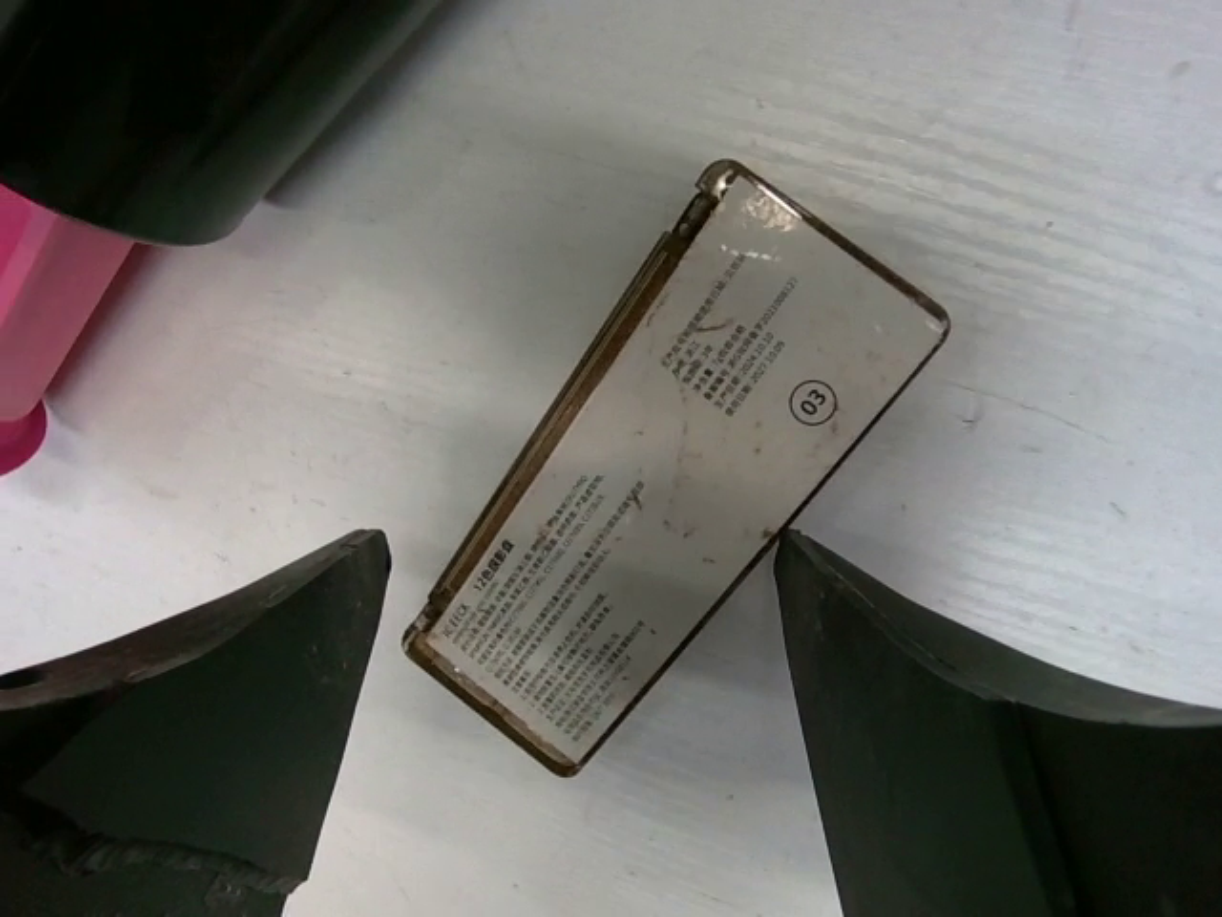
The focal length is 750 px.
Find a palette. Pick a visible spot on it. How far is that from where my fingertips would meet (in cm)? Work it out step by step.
Where the fingertips would meet: at (579, 553), depth ≈ 14.9 cm
Palette: at (678, 469), depth ≈ 14.3 cm
Forward = object depth − fingertip depth = 14.3 − 14.9 = -0.6 cm
Right of the fingertips ≈ 1.9 cm
Down from the fingertips ≈ -1.7 cm
Total distance = √(forward² + right² + down²) = √((-0.6)² + 1.9² + (-1.7)²) = 2.6 cm
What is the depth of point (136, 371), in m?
0.19
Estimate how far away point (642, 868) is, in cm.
18.2
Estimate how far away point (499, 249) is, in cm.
15.4
